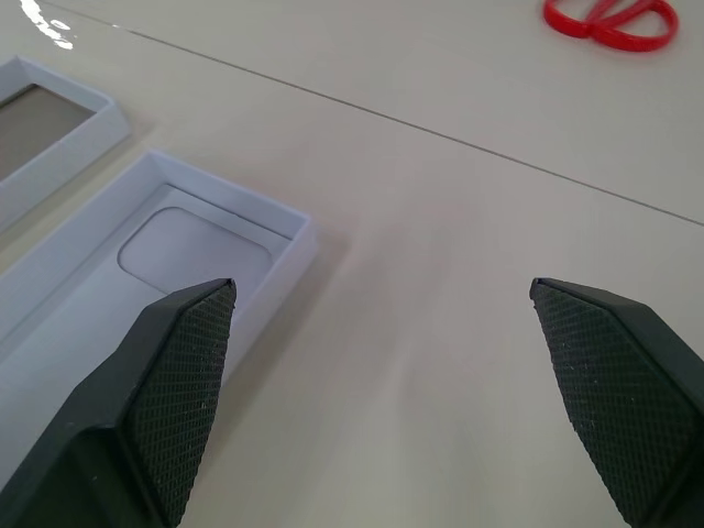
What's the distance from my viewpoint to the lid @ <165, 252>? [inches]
roughly 8.6 in
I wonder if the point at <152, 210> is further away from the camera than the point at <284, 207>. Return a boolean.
true
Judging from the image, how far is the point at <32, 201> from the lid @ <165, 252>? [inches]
roughly 3.6 in
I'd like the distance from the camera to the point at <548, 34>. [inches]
roughly 12.7 in
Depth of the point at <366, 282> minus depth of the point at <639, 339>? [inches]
roughly 5.3 in
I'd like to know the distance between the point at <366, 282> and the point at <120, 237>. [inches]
roughly 5.2 in
